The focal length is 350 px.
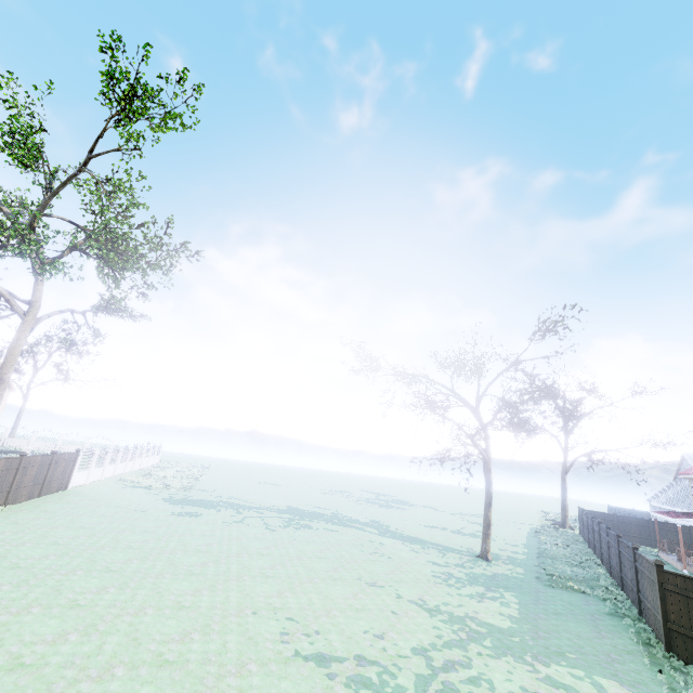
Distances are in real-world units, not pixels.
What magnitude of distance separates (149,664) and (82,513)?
14.2 metres

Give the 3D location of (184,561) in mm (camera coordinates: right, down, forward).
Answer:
(-6015, 7987, 12875)

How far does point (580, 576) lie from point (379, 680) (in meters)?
16.3

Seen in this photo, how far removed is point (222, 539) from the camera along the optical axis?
16188 mm

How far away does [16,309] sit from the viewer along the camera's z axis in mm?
28422

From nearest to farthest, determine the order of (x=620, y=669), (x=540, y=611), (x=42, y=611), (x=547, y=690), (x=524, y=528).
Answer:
(x=547, y=690) → (x=42, y=611) → (x=620, y=669) → (x=540, y=611) → (x=524, y=528)

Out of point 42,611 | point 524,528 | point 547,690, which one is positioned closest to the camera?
point 547,690

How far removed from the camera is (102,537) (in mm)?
14297

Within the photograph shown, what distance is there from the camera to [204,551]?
14.2 meters

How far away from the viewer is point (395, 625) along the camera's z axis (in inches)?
395

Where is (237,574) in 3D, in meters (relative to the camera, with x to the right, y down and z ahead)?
(-3.86, 8.08, 12.29)

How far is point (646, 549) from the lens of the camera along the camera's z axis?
95.2ft

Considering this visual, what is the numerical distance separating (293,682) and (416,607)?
5.81 m

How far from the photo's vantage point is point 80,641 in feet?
24.4

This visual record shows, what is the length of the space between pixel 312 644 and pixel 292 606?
2.07m

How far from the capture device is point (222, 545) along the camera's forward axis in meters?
15.4

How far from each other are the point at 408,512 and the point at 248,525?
19900 millimetres

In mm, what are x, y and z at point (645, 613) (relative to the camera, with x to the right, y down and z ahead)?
(10760, 9593, 12453)

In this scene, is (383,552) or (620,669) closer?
(620,669)

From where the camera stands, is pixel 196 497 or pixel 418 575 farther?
pixel 196 497

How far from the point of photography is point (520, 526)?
34.0 meters

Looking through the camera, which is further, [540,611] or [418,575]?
[418,575]

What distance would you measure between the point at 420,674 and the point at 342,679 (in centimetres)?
189
